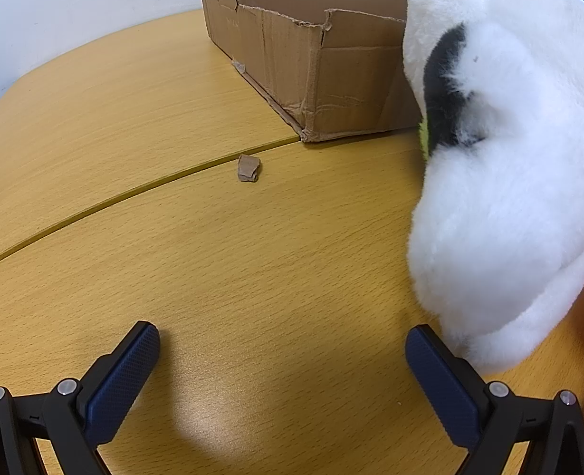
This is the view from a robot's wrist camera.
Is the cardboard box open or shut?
The cardboard box appears to be open at the top.

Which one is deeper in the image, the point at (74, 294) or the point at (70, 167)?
The point at (70, 167)

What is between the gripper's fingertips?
Nothing is held between them; the fingers are apart with only the tabletop in view.

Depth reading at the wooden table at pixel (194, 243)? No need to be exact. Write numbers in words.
One hundred thirty-eight millimetres

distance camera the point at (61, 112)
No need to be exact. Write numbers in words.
Two hundred thirty millimetres

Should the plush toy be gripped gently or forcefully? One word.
Gently

